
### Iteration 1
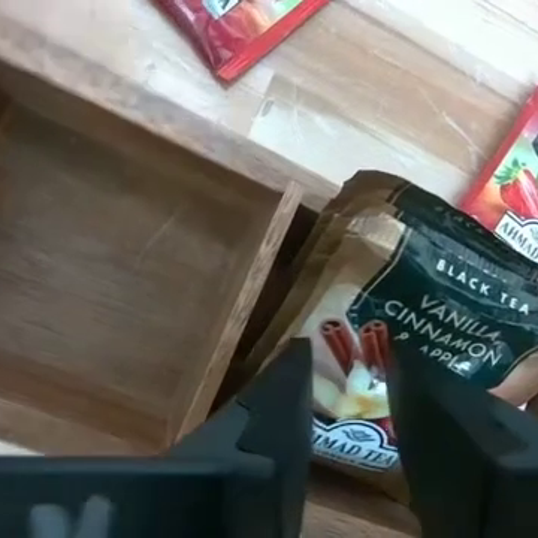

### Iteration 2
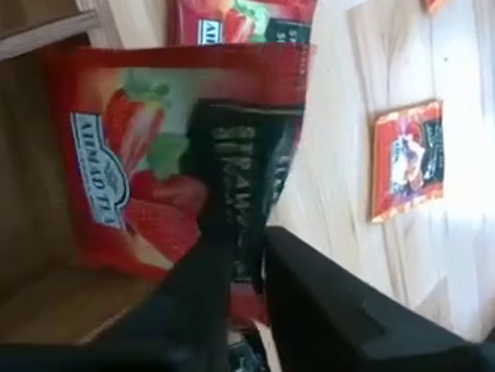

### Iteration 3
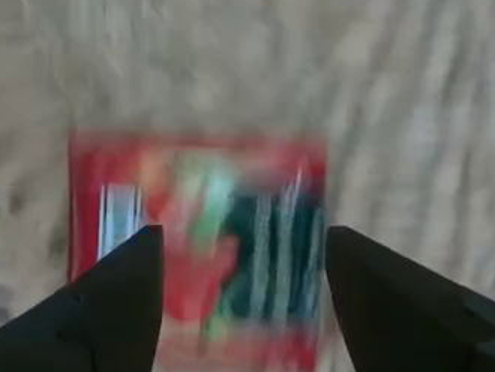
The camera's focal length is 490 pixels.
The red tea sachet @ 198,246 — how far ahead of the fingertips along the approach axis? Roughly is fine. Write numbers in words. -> One inch
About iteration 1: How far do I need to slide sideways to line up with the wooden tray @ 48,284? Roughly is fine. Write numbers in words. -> Left three inches
